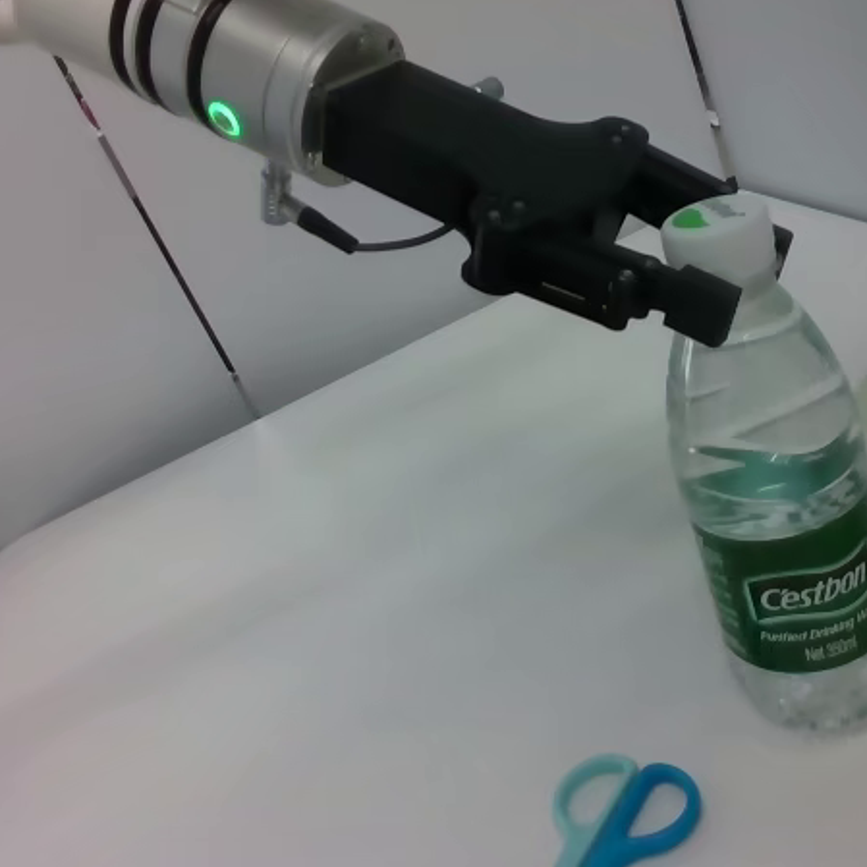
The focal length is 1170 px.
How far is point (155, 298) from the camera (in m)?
0.804
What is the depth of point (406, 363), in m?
0.820
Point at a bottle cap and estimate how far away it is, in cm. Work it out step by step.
Location: (719, 236)
Opposite edges: (667, 254), (773, 233)
Apparent size = √((773 − 667)² + (254 − 233)²) = 108 px
True size ≈ 3.1 cm
Distance from the camera = focal length × true size / apparent size = 1170 × 3.1 / 108 = 33.6 cm
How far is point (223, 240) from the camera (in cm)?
81.1
